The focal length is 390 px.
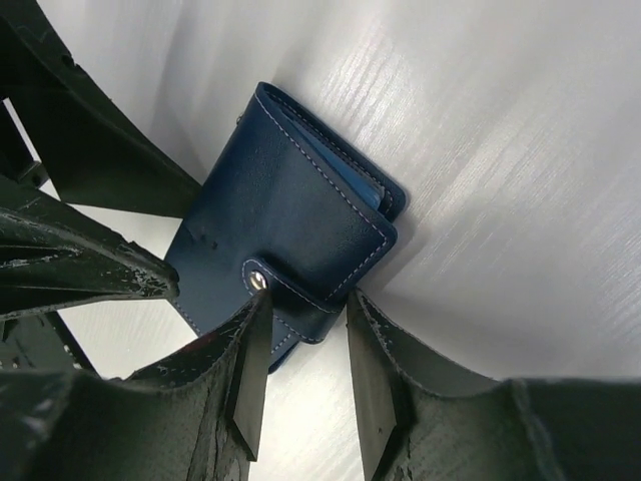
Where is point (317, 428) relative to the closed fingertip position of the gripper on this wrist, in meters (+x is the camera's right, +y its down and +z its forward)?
(0.003, 0.061, 0.023)

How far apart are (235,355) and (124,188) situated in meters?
0.13

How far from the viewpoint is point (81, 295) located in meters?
0.15

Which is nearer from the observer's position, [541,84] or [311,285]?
[541,84]

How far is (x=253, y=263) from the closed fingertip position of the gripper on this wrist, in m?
0.03

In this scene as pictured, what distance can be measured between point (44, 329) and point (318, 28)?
324 millimetres

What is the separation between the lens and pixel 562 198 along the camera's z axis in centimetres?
10.7

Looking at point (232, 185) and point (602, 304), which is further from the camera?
point (232, 185)

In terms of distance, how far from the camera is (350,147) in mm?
140

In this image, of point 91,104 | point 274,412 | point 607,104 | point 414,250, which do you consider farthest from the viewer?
point 274,412

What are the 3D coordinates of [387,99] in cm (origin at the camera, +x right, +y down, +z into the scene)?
(2.2, -4.8, 13.1)

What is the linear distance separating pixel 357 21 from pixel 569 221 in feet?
0.30

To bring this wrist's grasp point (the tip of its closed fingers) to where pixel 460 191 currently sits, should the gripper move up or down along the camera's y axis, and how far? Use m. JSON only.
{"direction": "up", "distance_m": 0.036}

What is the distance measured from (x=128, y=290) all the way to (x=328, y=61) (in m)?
0.11

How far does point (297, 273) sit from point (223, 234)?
37mm

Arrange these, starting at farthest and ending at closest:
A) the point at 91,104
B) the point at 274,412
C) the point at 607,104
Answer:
the point at 274,412 > the point at 91,104 > the point at 607,104

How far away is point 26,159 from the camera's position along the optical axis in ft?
0.60

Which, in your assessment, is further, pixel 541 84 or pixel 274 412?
pixel 274 412

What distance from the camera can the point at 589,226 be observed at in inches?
4.12

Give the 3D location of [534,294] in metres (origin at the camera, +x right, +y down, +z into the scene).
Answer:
(0.063, 0.015, 0.115)

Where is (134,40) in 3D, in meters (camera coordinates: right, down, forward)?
(-0.096, -0.105, 0.200)

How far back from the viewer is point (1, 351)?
0.36 metres

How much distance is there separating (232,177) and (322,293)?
0.06m

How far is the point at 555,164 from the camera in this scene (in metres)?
0.11

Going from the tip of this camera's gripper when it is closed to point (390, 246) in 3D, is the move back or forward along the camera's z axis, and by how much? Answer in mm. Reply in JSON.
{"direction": "back", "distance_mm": 20}

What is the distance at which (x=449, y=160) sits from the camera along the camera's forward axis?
0.12 m

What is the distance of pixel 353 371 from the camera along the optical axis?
0.12 m
